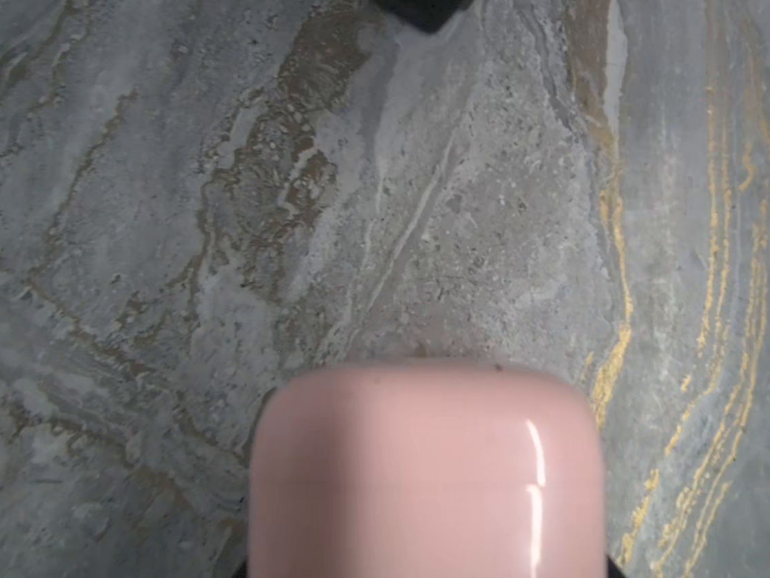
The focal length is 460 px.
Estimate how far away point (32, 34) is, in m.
0.166
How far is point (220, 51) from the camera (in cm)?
16.1
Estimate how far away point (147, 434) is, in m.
0.151
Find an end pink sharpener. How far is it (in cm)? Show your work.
Position in the image: (429, 520)
Opposite edges: (250, 548), (604, 548)
Size in pixels = 604 - 250 = 354 px
True size ≈ 5.2 cm
Depth = focal length · true size / size in pixels = 460 · 5.2 / 354 = 6.8 cm
